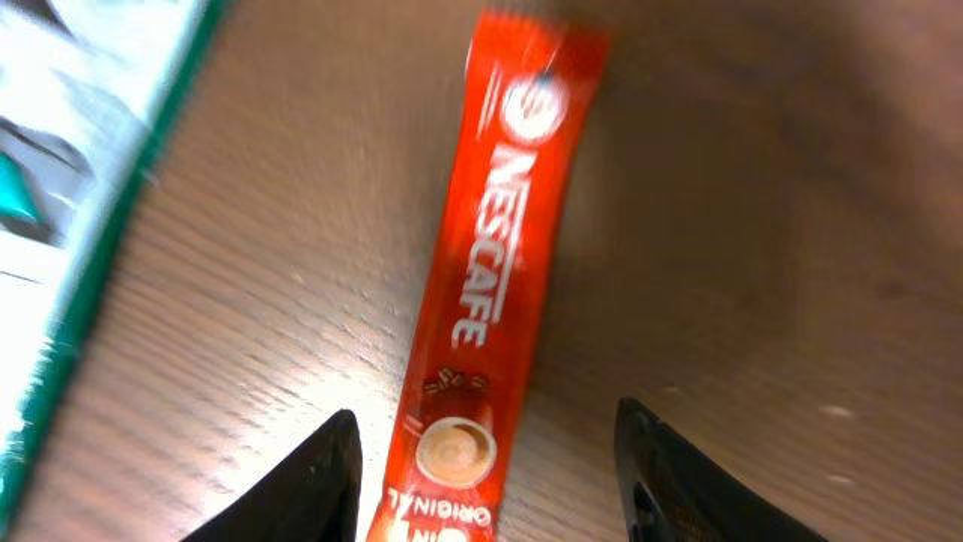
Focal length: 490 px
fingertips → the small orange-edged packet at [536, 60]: 9.0 cm.
